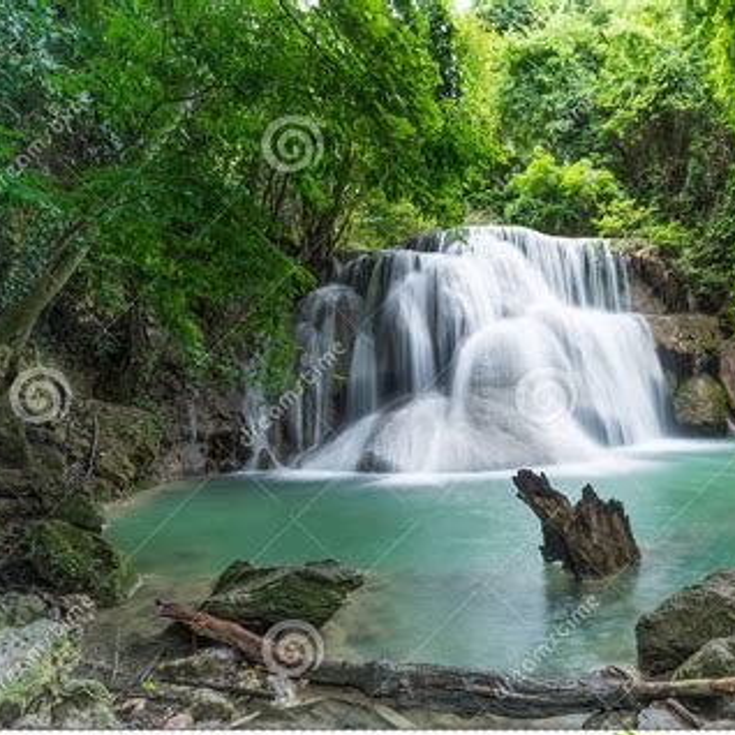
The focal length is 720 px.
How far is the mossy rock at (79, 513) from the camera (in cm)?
560.5
